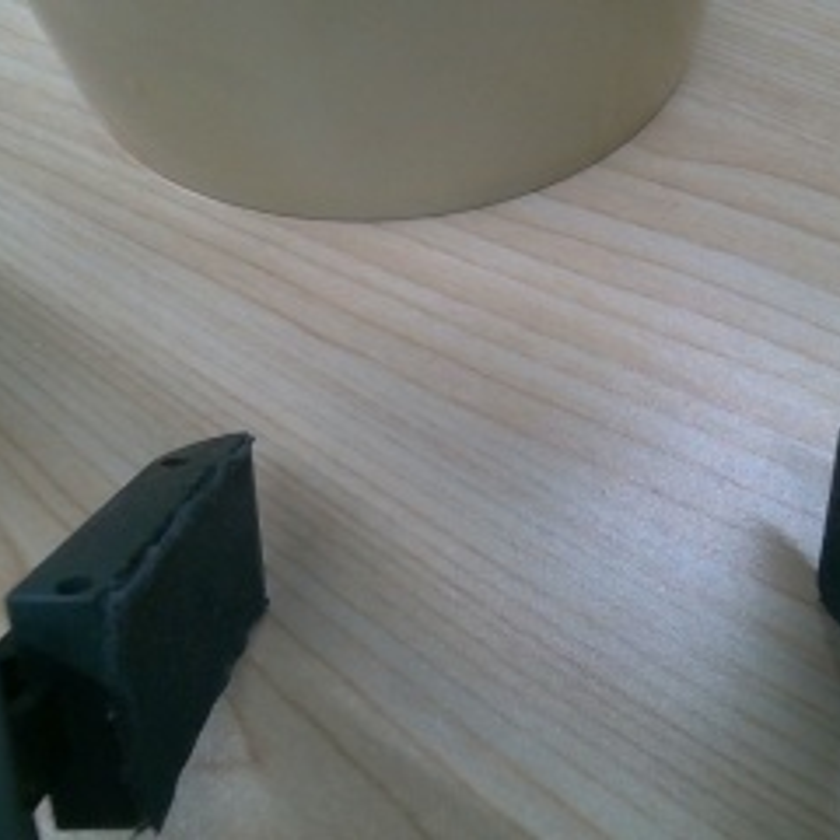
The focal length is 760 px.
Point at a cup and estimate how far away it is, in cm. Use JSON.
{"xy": [327, 110], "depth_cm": 11.4}
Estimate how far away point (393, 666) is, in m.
0.098
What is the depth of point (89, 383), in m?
0.119
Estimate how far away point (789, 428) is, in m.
0.115
